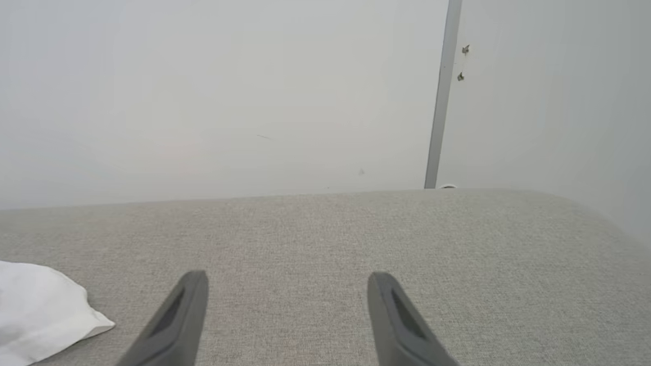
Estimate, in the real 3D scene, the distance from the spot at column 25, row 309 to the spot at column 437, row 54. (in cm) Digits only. 55.0
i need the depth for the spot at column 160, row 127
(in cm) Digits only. 57.2
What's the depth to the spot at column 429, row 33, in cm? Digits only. 56.9
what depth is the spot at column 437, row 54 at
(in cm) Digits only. 58.3
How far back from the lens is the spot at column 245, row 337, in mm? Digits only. 246
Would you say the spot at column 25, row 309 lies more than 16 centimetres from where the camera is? yes
